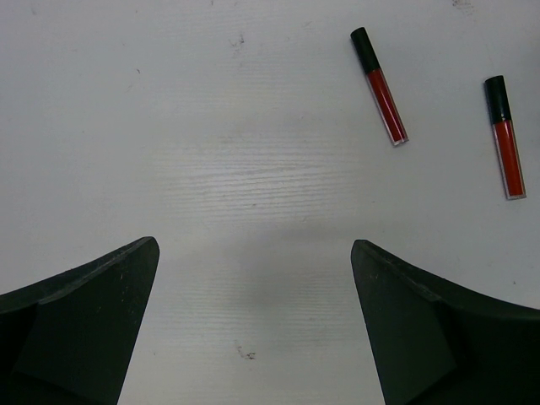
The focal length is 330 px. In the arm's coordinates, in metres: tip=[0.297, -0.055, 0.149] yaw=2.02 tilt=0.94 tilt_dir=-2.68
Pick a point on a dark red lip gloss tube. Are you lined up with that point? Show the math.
Dark red lip gloss tube: at (366, 54)
Where the gripper would land, going straight down: (262, 236)
Error right in the picture: about 0.085 m
Error up in the picture: about 0.152 m
Picture right, in the arm's axes = (cos(yaw), sin(yaw)) = (cos(2.02), sin(2.02)) = (-0.434, 0.901)
Picture up, in the arm's axes = (-sin(yaw), cos(yaw)) = (-0.901, -0.434)
Move = error right * picture right + error up * picture up = 0.085 * (-0.434, 0.901) + 0.152 * (-0.901, -0.434) = (-0.174, 0.011) m
Target = tip + move = (0.297, -0.055) + (-0.174, 0.011) = (0.123, -0.044) m
Distance to move = sqrt((-0.174)^2 + 0.011^2) = 0.174 m
Lined up (within 0.02 m)? 0.174 >= 0.02, so no
